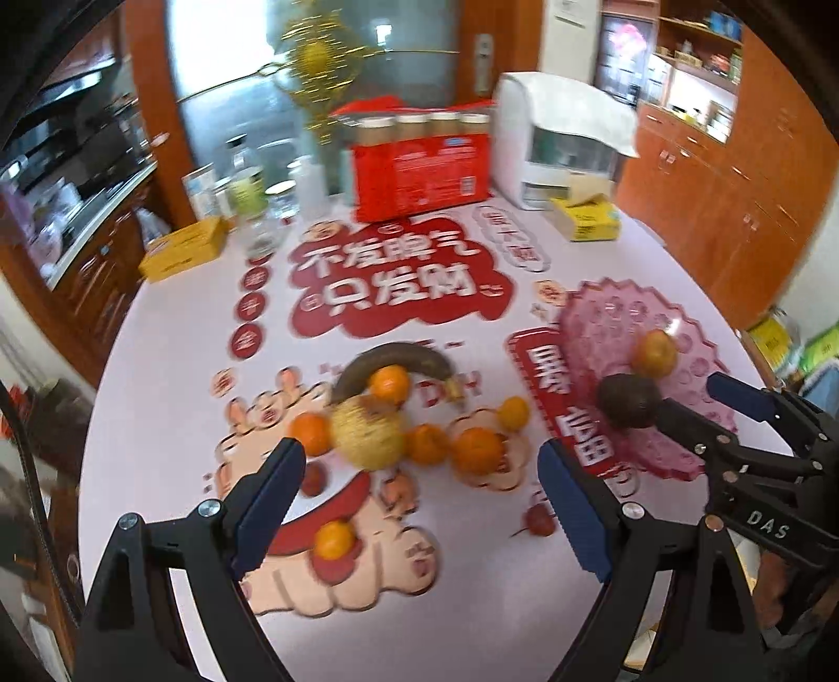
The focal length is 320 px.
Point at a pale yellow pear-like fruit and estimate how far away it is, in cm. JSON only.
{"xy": [370, 433], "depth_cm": 25.8}
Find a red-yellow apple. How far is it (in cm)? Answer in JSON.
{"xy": [653, 354], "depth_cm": 31.2}
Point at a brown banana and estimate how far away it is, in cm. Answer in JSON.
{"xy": [392, 358], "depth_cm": 34.0}
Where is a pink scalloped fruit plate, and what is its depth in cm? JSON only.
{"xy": [682, 462], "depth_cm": 23.6}
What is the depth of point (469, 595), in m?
0.223
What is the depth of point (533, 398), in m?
0.344
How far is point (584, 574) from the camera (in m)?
0.225
